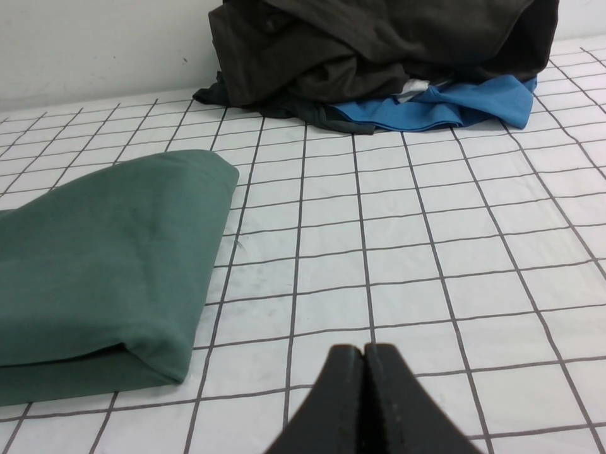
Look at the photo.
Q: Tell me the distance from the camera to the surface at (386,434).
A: ~0.082 meters
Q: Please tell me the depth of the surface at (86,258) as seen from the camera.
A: ~0.367 meters
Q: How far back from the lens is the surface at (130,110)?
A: ~0.742 meters
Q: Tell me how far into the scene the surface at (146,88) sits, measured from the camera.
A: ~0.798 meters
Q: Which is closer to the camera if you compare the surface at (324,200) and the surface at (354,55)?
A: the surface at (324,200)
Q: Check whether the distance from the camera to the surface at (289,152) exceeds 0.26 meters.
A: yep
